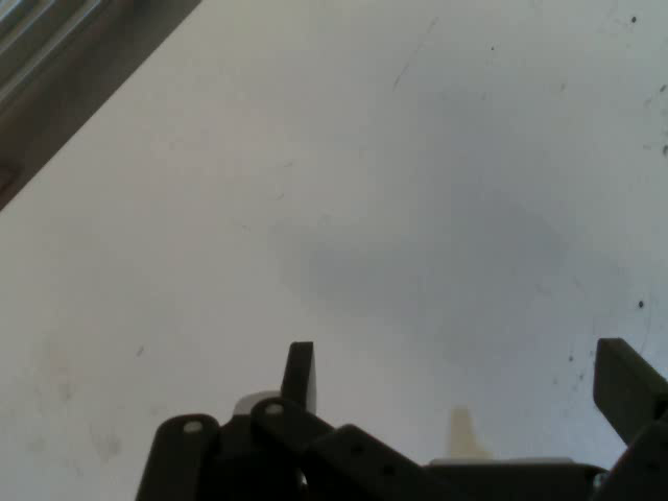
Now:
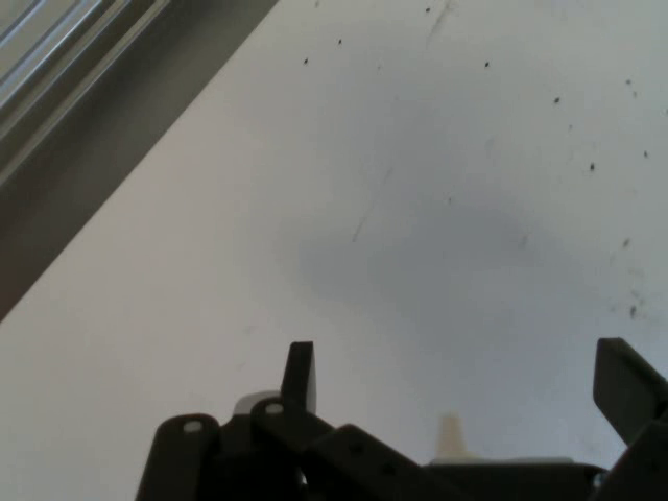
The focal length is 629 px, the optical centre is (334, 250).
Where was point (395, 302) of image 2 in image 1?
[432, 141]
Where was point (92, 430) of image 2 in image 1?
[140, 250]
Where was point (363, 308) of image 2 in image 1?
[401, 147]
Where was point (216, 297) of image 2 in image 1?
[260, 137]
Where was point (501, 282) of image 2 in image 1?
[537, 123]
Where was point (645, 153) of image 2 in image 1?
out of view
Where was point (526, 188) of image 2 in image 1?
[568, 38]
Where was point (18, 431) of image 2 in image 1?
[70, 250]
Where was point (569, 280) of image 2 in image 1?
[604, 121]
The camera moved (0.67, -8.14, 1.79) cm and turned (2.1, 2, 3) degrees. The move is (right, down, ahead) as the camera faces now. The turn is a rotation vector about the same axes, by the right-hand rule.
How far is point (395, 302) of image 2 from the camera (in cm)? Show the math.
Same point in image 1: (432, 141)
Lens distortion: small
With the camera's turn undone = (432, 141) rotated by (-2.1, -2, -3) degrees = (404, 161)
Disparity in y = 161 − 302 = -141 px
Pixels from centre = 161 − 250 = -89 px
Depth = (focal length × move down − pixels from centre × move ahead) ÷ disparity = (629 × (-8.14) − (-89) × 1.79) ÷ (-141) = (-5120.06 − (-159.31)) ÷ (-141) = -4960.75 ÷ (-141) = 35.2 cm
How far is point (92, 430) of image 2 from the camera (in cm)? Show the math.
Same point in image 1: (140, 250)
Lens distortion: small
With the camera's turn undone = (140, 250) rotated by (-2.1, -2, -3) degrees = (116, 284)
Disparity in y = 284 − 430 = -146 px
Pixels from centre = 284 − 250 = 34 px
Depth = (focal length × move down − pixels from centre × move ahead) ÷ disparity = (629 × (-8.14) − 34 × 1.79) ÷ (-146) = (-5120.06 − 60.86) ÷ (-146) = -5180.92 ÷ (-146) = 35.5 cm
